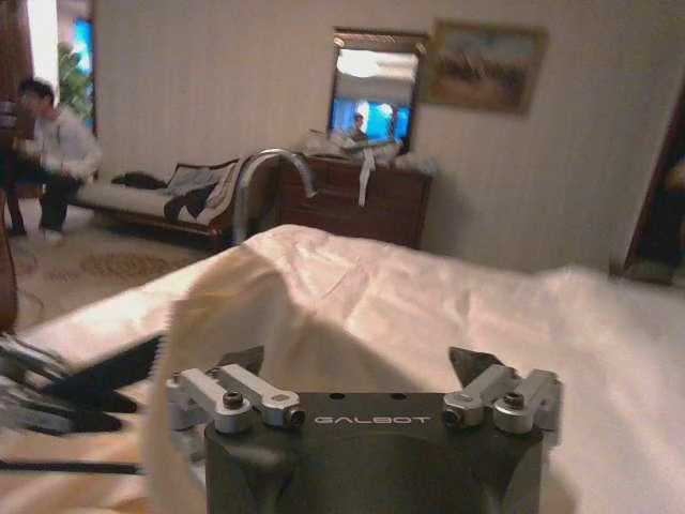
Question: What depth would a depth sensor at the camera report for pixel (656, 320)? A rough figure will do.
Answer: Pixel (656, 320) sits about 1.1 meters away.

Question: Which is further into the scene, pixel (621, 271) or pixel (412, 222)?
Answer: Pixel (412, 222) lies farther out.

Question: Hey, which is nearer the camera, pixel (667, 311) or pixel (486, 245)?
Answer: Pixel (667, 311) is in front.

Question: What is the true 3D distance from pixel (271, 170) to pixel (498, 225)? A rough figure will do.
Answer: Around 1.9 meters.

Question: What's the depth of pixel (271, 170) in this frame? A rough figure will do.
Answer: Maybe 3.4 meters.

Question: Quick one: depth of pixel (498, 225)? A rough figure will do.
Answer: Somewhere near 3.5 meters.

